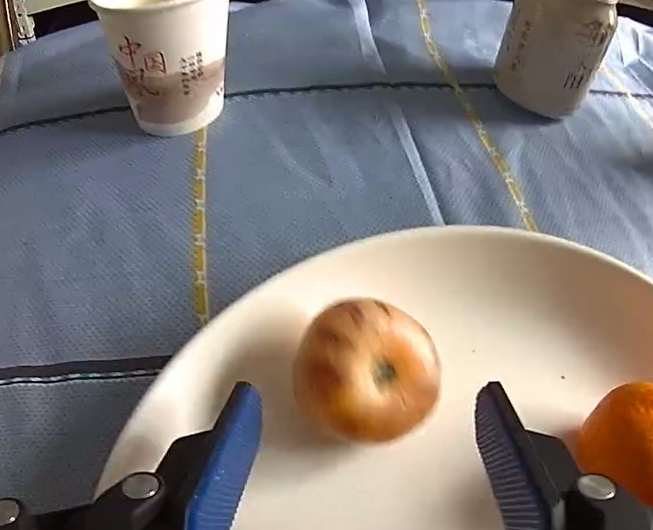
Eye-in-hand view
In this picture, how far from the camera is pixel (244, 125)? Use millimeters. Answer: 257 millimeters
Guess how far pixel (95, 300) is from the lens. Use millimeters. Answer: 189 millimeters
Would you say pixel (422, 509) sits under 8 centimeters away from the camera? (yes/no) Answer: no
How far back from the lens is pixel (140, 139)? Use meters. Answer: 0.248 meters
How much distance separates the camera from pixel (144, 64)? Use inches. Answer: 8.1 inches
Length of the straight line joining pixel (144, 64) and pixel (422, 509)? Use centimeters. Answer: 22.1 centimeters
